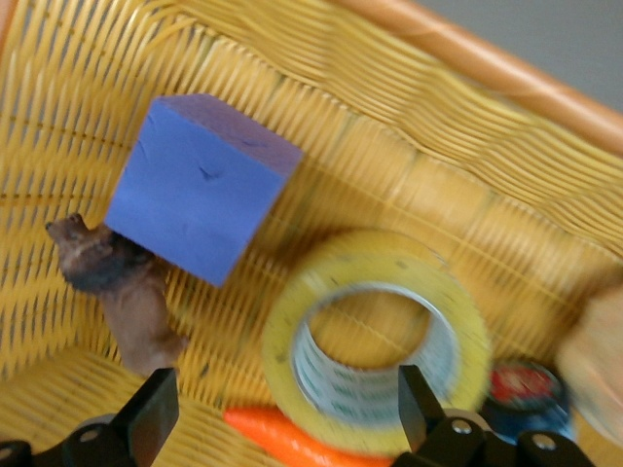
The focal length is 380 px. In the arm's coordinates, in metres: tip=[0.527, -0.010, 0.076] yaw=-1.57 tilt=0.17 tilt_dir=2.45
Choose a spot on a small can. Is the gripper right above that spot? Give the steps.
Small can: pixel (527, 398)
Going straight down, the gripper lands at: (296, 343)
Error right in the picture: about 0.119 m
Error up in the picture: about -0.033 m
Picture right, in the arm's axes = (cos(yaw), sin(yaw)) = (cos(-1.57), sin(-1.57)) = (0.001, -1.000)
Picture up, in the arm's axes = (-sin(yaw), cos(yaw)) = (1.000, 0.001)
Move = error right * picture right + error up * picture up = 0.119 * (0.001, -1.000) + (-0.033) * (1.000, 0.001) = (-0.033, -0.119) m
Target = tip + move = (0.527, -0.010) + (-0.033, -0.119) = (0.494, -0.129) m
Distance to move = sqrt((-0.033)^2 + (-0.119)^2) = 0.123 m
Lined up (within 0.02 m)? 0.123 >= 0.02, so no
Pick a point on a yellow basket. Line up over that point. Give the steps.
Yellow basket: pixel (446, 145)
Going straight down, the gripper lands at: (296, 343)
Error right in the picture: about 0.069 m
Error up in the picture: about 0.095 m
Picture right, in the arm's axes = (cos(yaw), sin(yaw)) = (cos(-1.57), sin(-1.57)) = (0.001, -1.000)
Picture up, in the arm's axes = (-sin(yaw), cos(yaw)) = (1.000, 0.001)
Move = error right * picture right + error up * picture up = 0.069 * (0.001, -1.000) + 0.095 * (1.000, 0.001) = (0.095, -0.069) m
Target = tip + move = (0.527, -0.010) + (0.095, -0.069) = (0.622, -0.079) m
Distance to move = sqrt(0.095^2 + (-0.069)^2) = 0.117 m
Lined up before the move (within 0.02 m)? 0.117 >= 0.02, so no
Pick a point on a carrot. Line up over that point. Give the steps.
Carrot: pixel (267, 427)
Going straight down, the gripper lands at: (296, 343)
Error right in the picture: about -0.025 m
Error up in the picture: about -0.078 m
Picture right, in the arm's axes = (cos(yaw), sin(yaw)) = (cos(-1.57), sin(-1.57)) = (0.001, -1.000)
Picture up, in the arm's axes = (-sin(yaw), cos(yaw)) = (1.000, 0.001)
Move = error right * picture right + error up * picture up = -0.025 * (0.001, -1.000) + (-0.078) * (1.000, 0.001) = (-0.078, 0.025) m
Target = tip + move = (0.527, -0.010) + (-0.078, 0.025) = (0.449, 0.015) m
Distance to move = sqrt((-0.078)^2 + 0.025^2) = 0.082 m
Lined up before the move (within 0.02 m)? 0.082 >= 0.02, so no
